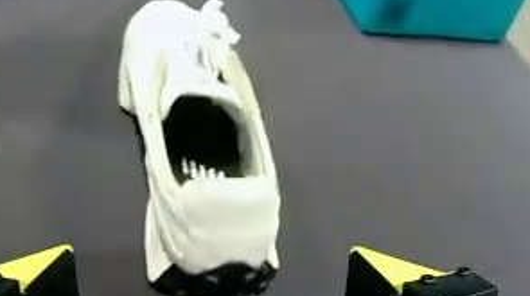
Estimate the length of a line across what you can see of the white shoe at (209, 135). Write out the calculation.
Physical span ≈ 7.4 cm
Endpoints: (144, 146), (263, 127)
Span in the image = √((263 - 144)² + (146 - 127)²) = 121 px
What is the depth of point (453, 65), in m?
0.44
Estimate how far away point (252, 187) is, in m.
0.17
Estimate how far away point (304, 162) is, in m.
0.32
